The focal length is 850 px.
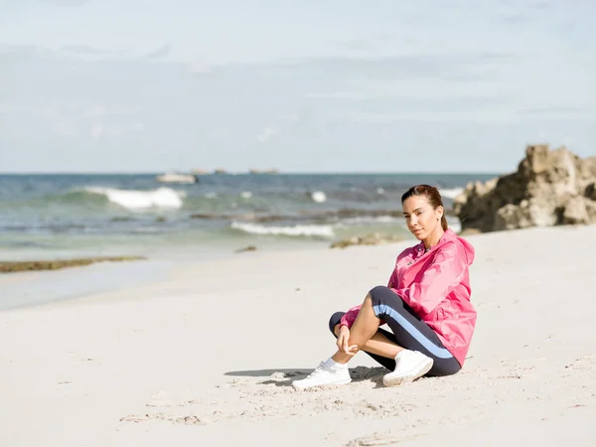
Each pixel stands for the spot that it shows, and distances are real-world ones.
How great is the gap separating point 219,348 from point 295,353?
697 mm

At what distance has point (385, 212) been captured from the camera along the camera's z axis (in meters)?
38.8

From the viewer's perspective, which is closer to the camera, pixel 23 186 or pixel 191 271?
pixel 191 271

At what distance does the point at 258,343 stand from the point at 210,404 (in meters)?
2.24

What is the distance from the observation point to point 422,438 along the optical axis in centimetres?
389

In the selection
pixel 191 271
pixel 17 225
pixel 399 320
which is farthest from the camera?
pixel 17 225

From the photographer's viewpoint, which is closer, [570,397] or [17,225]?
[570,397]

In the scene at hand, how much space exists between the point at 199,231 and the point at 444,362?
71.0 ft

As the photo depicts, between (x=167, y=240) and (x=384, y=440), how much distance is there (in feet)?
64.9

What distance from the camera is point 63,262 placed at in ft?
54.2

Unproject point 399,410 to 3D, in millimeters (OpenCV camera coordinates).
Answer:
(532, 978, 4445)

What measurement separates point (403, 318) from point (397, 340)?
9.5 inches

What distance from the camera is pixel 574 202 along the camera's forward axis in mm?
14945

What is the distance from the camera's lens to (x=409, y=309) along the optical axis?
17.2 feet

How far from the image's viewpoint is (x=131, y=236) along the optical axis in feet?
80.8

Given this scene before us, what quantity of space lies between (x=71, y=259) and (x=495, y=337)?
12.3 m

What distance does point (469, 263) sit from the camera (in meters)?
5.34

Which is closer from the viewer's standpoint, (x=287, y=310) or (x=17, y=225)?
(x=287, y=310)

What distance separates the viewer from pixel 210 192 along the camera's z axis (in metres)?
60.1

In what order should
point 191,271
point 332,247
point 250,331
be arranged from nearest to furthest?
point 250,331
point 191,271
point 332,247

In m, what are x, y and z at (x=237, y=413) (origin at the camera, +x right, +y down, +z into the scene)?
(-0.34, 1.07, 4.77)

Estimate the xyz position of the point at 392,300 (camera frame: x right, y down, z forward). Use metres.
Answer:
(0.57, 0.46, 5.13)

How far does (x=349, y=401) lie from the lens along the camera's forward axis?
15.8ft
